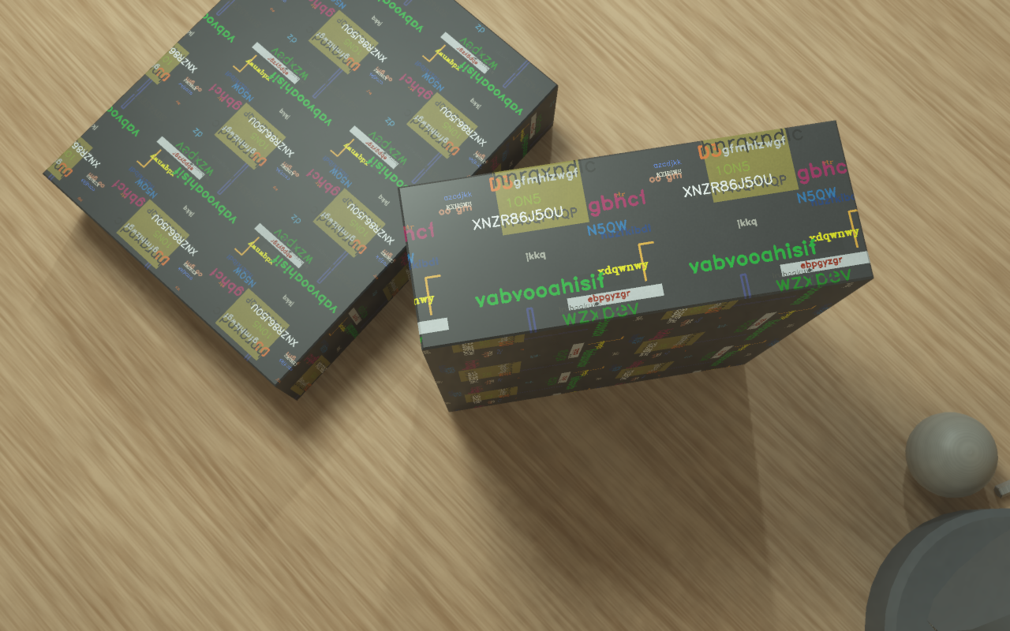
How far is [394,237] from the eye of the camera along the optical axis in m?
0.51

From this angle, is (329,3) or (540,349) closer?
(540,349)

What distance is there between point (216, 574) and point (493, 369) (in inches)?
8.19

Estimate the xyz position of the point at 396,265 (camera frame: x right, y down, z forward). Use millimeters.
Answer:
(-54, -25, 516)

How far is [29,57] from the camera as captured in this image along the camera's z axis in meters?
0.58

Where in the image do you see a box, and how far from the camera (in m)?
(630, 263), 0.361 m

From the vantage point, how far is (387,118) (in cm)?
52.0

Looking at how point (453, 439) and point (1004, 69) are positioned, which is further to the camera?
point (1004, 69)

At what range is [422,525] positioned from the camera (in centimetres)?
53.5

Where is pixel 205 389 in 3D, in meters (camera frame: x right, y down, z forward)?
(-0.158, 0.039, 0.548)

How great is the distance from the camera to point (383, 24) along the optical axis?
530 millimetres

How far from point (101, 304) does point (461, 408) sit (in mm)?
202

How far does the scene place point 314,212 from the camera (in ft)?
1.67

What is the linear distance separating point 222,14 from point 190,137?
0.222 feet

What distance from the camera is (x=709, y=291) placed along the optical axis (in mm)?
359

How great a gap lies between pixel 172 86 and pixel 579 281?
27.3 cm

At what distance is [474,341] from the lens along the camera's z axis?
14.01 inches
